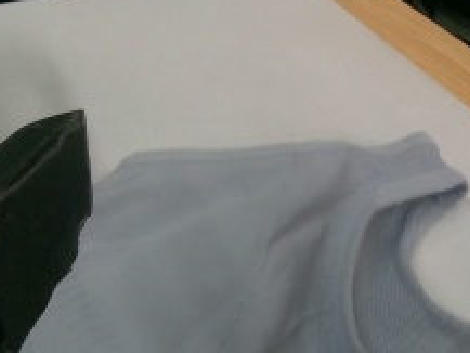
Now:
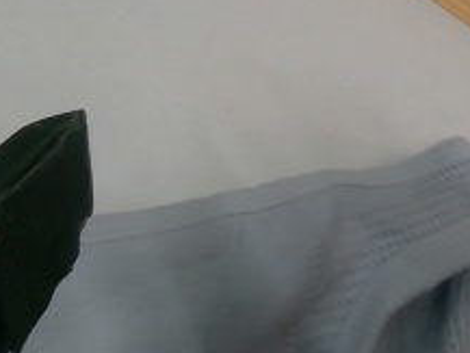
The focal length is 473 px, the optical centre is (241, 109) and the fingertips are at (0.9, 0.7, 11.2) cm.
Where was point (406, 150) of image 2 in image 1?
[377, 143]
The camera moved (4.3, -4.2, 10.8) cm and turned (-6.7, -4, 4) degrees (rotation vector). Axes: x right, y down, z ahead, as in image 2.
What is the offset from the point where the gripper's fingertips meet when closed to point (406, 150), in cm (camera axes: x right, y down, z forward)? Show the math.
Match in image 1: (377, 143)
Lens distortion: small
Corrected for the turn = (377, 143) rotated by (6.7, 4, -4) degrees = (414, 77)
Shift in y = 77 − 150 = -73 px
Pixels from centre = 77 − 109 = -32 px
Depth = (focal length × move down − pixels from centre × move ahead) ÷ shift = (473 × (-4.2) − (-32) × 10.8) ÷ (-73) = (-1986.6 − (-345.6)) ÷ (-73) = -1641 ÷ (-73) = 22.5 cm
Right of the camera = (x − centre x) × depth ÷ focal length = (406 − 241) × 22.5 ÷ 473 = 7.8 cm
Down from the camera = (y − centre y) × depth ÷ focal length = (150 − 109) × 22.5 ÷ 473 = 2.0 cm
Offset = (right, down, depth) − fingertips = (7.8, 2.0, 22.5) − (0.9, 0.7, 11.2) = (6.9, 1.3, 11.3) cm
Between the fingers? no
